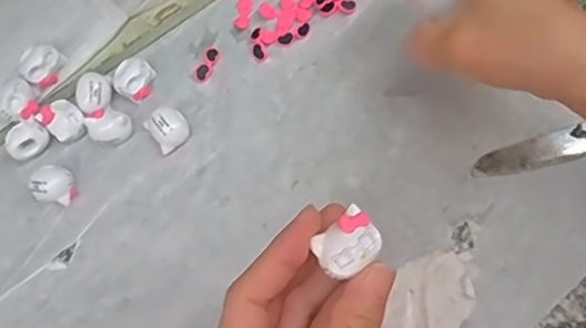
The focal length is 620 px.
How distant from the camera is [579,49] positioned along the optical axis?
28.1cm

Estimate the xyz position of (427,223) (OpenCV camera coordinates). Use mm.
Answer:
(78, 34, 362)

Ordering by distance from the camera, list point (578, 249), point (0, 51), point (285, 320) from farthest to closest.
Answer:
point (0, 51) → point (578, 249) → point (285, 320)

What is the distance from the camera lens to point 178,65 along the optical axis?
15.90 inches

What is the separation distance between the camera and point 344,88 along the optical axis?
39.4cm

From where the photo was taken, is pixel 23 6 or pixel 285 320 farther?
pixel 23 6

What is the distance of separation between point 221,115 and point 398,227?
12.9 centimetres

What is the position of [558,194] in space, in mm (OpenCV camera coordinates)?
(156, 18, 367)

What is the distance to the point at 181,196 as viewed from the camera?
1.216 ft

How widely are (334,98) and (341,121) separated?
16 mm

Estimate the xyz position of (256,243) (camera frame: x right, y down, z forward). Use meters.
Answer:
(-0.021, 0.046, 0.362)

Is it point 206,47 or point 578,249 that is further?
point 206,47

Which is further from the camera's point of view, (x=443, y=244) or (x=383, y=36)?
(x=383, y=36)

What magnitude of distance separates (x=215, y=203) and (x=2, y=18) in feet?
0.61

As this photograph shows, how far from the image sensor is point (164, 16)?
40.4cm

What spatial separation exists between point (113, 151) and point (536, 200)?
257 mm

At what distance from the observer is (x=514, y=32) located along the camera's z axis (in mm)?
286

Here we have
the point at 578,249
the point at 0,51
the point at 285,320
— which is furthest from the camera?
the point at 0,51

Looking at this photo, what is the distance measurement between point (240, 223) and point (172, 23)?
5.55 inches

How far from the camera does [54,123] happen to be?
0.38 m

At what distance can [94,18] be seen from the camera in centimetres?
39.5

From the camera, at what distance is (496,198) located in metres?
0.37

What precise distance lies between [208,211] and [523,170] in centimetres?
18.9
